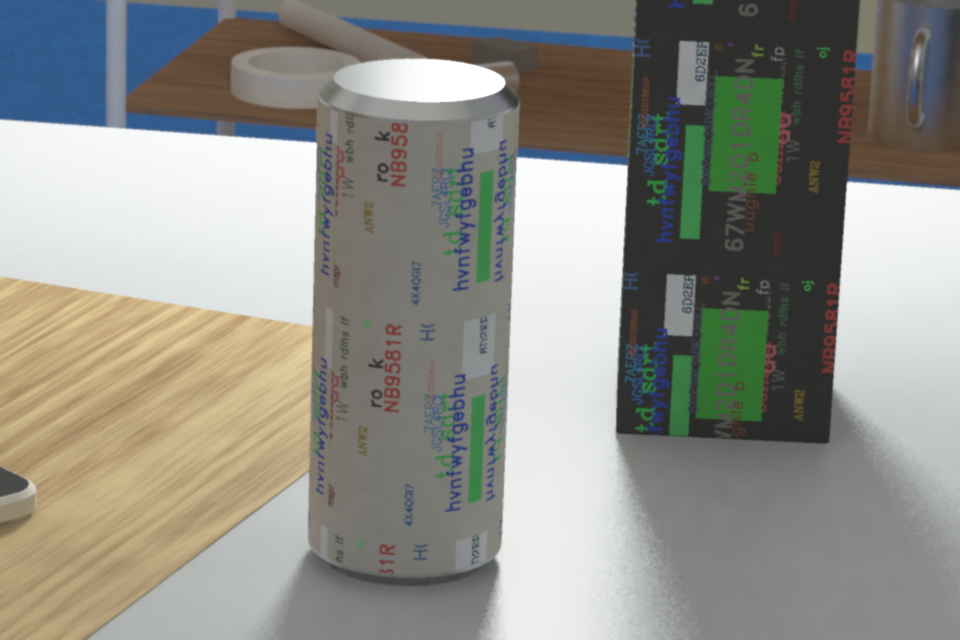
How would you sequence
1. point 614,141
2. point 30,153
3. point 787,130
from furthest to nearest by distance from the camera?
point 614,141
point 30,153
point 787,130

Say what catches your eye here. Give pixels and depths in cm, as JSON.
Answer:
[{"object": "can", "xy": [411, 319], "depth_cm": 93.3}]

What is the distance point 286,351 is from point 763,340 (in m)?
0.164

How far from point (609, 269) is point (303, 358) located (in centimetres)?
14.9

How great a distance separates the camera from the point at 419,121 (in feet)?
3.007

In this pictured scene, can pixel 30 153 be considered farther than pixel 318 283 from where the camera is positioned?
Yes

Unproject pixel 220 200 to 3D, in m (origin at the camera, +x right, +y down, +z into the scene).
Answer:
(-0.095, -0.044, 1.307)

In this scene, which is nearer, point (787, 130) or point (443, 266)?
point (443, 266)

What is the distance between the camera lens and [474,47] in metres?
2.915

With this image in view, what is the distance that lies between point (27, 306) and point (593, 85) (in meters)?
1.710

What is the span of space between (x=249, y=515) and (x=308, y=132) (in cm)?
391.4

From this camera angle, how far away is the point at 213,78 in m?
2.839

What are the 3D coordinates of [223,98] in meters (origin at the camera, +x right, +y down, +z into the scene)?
(-0.199, -0.172, 2.780)

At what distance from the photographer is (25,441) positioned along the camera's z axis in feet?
3.461

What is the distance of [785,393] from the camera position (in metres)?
1.074

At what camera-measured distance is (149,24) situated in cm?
547.5

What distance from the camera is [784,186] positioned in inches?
41.52

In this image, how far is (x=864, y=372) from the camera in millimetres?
1145
